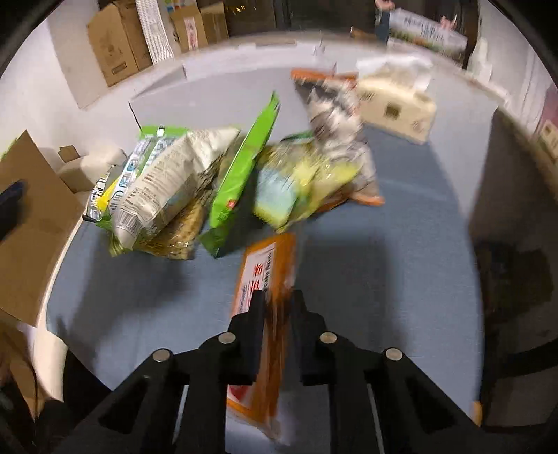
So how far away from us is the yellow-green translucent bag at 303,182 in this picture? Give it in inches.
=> 6.3 inches.
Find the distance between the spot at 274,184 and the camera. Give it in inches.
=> 6.3 inches.
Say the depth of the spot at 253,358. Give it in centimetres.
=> 7.3 centimetres.
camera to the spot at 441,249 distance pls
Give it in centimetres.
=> 18.2 centimetres.
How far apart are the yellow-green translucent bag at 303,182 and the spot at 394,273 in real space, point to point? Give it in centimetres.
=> 11.7 centimetres.
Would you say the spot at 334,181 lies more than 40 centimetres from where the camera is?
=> No.
